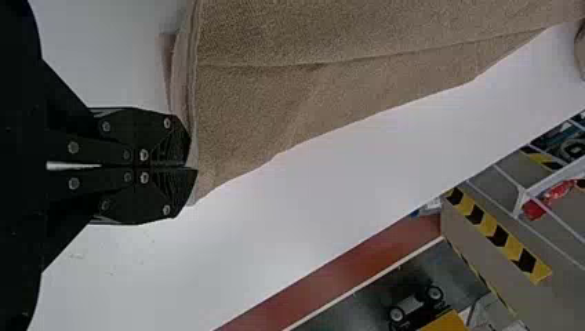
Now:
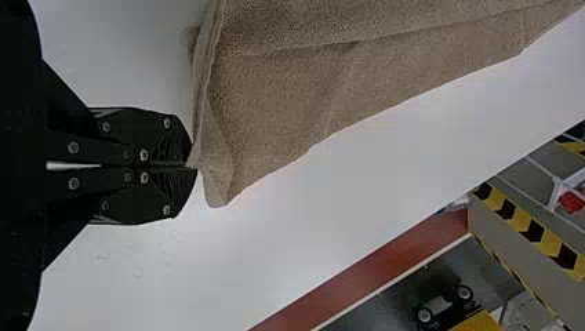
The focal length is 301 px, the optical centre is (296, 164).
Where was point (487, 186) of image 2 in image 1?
[459, 192]
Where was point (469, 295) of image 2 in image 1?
[439, 296]
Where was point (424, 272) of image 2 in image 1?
[398, 272]
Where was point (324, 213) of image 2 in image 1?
[294, 217]
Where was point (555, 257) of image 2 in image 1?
[517, 261]
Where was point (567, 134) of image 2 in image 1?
[533, 145]
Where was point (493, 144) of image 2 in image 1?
[453, 158]
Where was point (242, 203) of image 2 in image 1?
[215, 207]
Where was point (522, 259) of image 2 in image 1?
[488, 263]
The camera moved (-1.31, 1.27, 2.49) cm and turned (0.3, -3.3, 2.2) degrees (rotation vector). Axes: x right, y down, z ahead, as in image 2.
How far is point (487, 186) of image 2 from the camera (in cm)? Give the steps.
Match in image 1: (459, 192)
Lens distortion: small
Without the rotation = (459, 192) rotated by (-0.3, 3.3, -2.2) degrees = (483, 188)
Shift in x = 483 − 487 = -4 px, too small to triangulate
Estimated depth ≈ 205.7 cm
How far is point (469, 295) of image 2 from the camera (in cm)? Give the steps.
Match in image 1: (439, 296)
Lens distortion: small
Without the rotation = (439, 296) rotated by (-0.3, 3.3, -2.2) degrees = (466, 296)
Shift in x = 466 − 469 = -3 px, too small to triangulate
Estimated depth ≈ 346.1 cm
